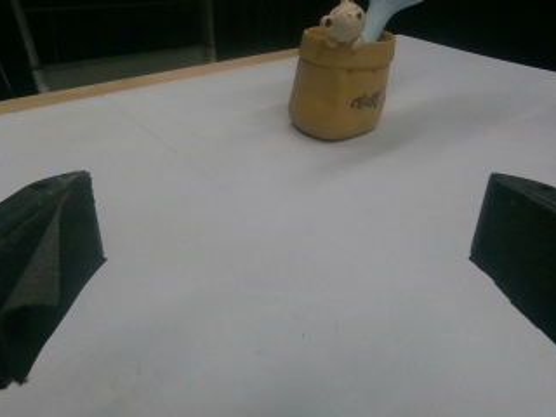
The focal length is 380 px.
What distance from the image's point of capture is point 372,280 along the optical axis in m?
0.19

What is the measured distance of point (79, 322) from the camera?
16.0cm

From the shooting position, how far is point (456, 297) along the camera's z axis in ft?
0.60

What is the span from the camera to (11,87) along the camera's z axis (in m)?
1.34

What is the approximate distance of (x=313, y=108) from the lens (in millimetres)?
303

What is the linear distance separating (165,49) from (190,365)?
69.69 inches

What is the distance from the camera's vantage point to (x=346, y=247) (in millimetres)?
209

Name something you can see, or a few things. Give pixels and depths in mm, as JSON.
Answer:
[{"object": "tan sack-shaped cup", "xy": [339, 84], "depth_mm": 287}]

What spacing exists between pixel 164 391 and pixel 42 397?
4.4 cm

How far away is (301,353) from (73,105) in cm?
33.1

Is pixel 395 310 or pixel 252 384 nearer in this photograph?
pixel 252 384

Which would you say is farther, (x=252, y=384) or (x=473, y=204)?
(x=473, y=204)

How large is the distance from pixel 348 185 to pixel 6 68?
1.54 metres

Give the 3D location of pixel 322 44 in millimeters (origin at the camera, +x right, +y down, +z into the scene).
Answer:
(33, -121, 278)

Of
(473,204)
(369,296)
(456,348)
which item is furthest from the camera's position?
(473,204)

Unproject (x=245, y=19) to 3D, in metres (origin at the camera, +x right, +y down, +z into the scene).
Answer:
(-0.149, -0.867, 1.719)

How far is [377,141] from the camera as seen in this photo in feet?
1.05

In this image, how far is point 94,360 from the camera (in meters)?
0.15
